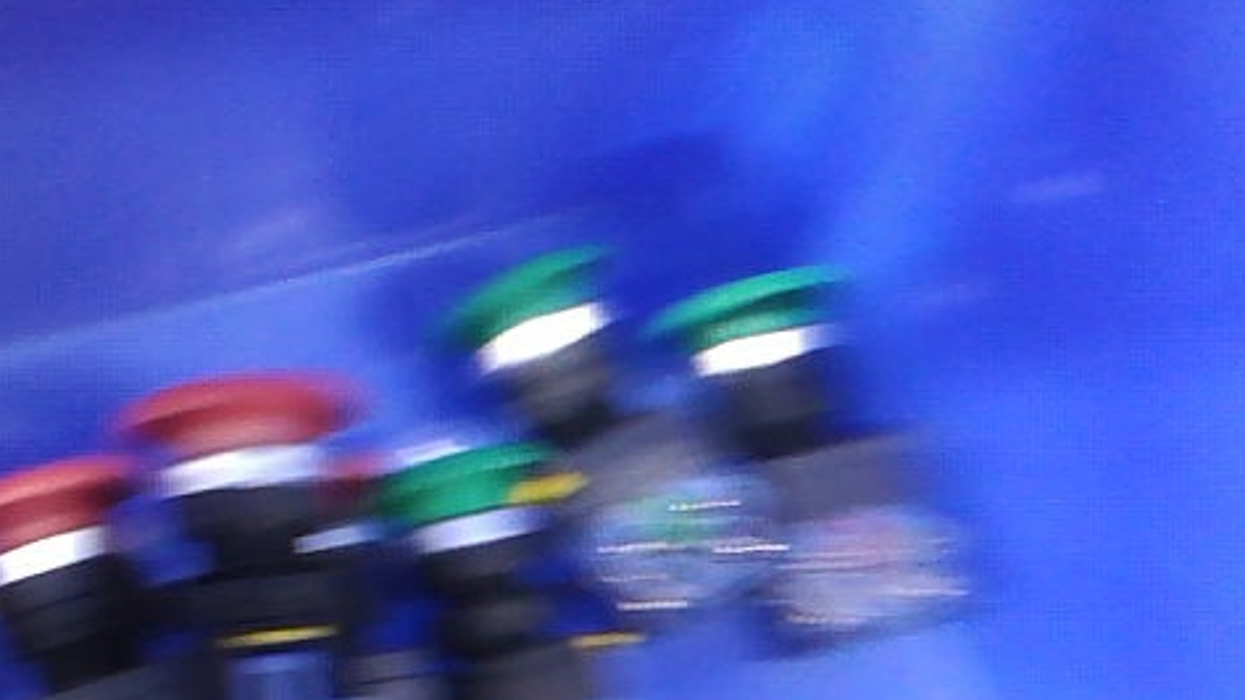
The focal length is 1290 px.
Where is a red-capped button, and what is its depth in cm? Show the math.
Pixel: (43, 501)
Endpoints: (18, 471), (38, 539)
Apparent size = √((38 − 18)² + (539 − 471)²) = 71 px
Real size ≈ 1.1 cm
Distance = focal length × real size ÷ apparent size = 1290 × 1.1 ÷ 71 = 20.0 cm
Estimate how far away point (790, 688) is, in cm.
25.9
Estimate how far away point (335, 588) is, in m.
0.219
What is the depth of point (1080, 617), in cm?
24.9
